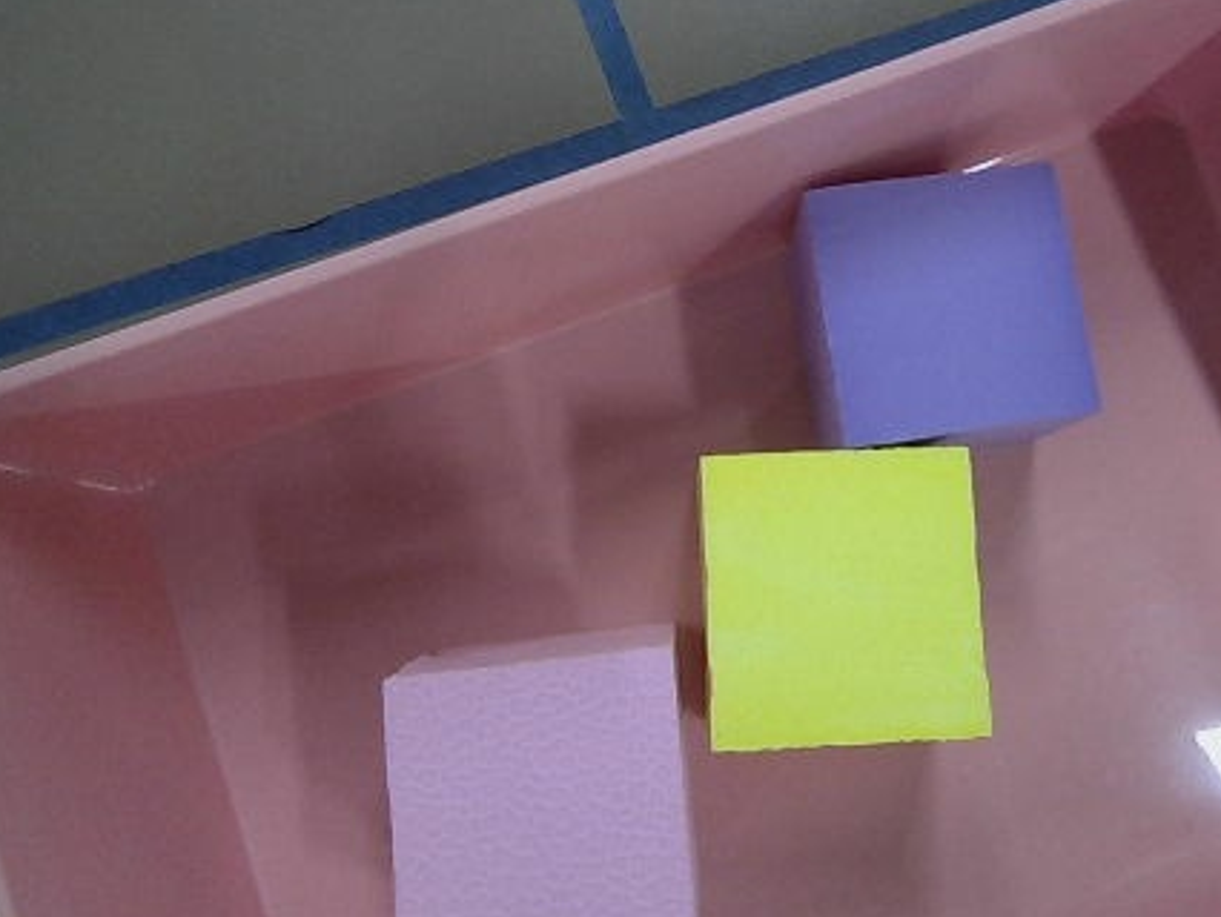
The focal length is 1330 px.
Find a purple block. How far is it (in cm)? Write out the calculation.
Pixel: (938, 276)
Edges: (930, 175), (960, 440)
Size in the image = sqrt((960 - 930)^2 + (440 - 175)^2) = 267 px
Actual size ≈ 6.2 cm
Distance from the camera = focal length * actual size / size in the image = 1330 * 6.2 / 267 = 30.9 cm
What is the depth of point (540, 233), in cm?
28.0
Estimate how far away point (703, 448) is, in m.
0.36
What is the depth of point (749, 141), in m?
0.28
